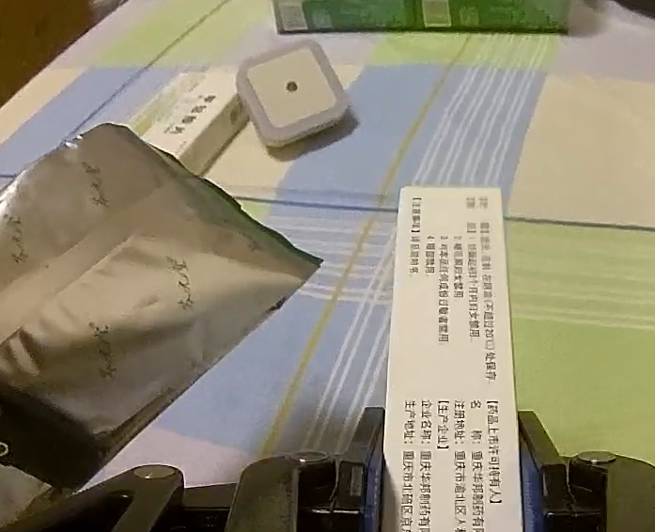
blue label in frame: No
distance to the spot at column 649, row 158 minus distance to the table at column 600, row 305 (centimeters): 7.5
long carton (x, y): column 454, row 360
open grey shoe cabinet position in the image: No open grey shoe cabinet visible
